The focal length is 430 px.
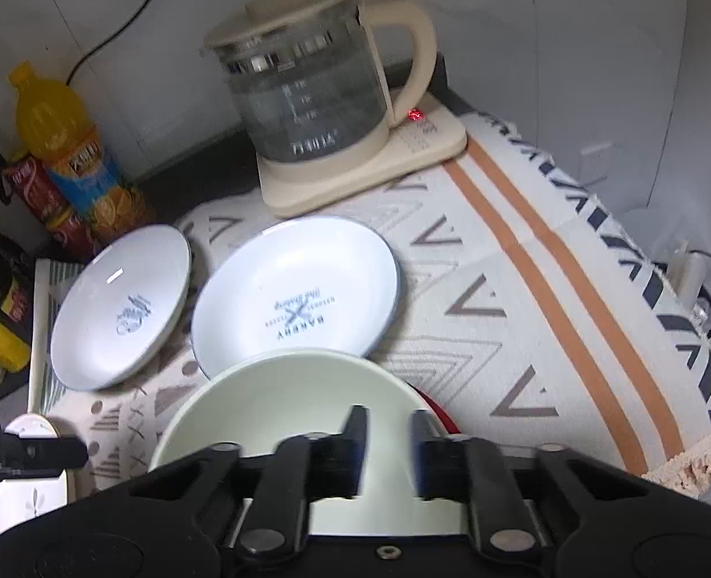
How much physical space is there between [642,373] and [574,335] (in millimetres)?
57

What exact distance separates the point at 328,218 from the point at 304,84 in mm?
117

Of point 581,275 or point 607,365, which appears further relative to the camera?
point 581,275

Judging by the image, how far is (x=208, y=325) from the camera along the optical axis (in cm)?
33.1

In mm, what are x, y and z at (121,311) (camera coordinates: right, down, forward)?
(-255, 21, 411)

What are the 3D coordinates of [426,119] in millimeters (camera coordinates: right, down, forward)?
(75, -186, 432)

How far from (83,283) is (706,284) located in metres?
1.12

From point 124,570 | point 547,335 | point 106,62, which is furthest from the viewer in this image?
point 106,62

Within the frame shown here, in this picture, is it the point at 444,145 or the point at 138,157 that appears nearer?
the point at 444,145

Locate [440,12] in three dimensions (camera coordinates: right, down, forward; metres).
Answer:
(0.102, -0.362, 0.459)

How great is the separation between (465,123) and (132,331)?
0.42m

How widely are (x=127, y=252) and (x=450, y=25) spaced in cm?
48.8

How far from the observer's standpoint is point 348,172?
15.85 inches

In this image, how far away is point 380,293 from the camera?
311 mm

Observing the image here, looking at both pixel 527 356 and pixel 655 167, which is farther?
pixel 655 167

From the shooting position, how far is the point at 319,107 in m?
0.34

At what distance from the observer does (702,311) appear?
0.57m

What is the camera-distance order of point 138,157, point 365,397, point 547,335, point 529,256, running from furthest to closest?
point 138,157 > point 529,256 > point 547,335 > point 365,397

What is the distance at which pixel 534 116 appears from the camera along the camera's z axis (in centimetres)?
62.1

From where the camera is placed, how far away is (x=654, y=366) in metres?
0.23

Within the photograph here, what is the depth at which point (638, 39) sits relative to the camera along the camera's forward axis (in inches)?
21.10

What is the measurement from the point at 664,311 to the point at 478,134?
272 millimetres

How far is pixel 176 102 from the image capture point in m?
0.45
